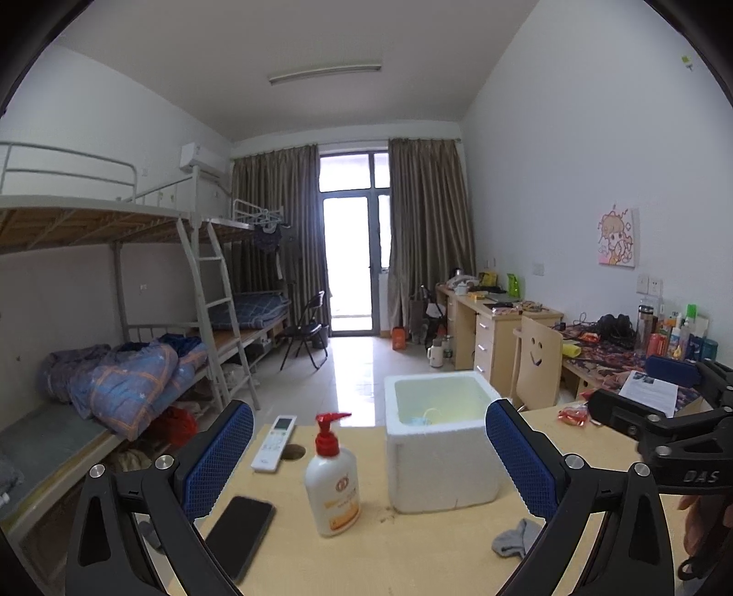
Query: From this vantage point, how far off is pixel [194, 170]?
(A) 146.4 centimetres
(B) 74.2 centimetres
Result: (A) 146.4 centimetres
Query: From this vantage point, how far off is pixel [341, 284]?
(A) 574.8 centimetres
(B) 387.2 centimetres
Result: (B) 387.2 centimetres
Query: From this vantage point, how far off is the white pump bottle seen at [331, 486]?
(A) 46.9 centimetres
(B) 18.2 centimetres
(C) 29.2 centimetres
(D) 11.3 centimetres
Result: (C) 29.2 centimetres
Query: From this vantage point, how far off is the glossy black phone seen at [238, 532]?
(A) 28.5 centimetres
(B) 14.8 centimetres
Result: (A) 28.5 centimetres
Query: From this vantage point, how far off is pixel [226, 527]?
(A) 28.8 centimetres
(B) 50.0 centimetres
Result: (A) 28.8 centimetres
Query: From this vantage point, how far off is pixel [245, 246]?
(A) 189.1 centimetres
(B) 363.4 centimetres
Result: (B) 363.4 centimetres
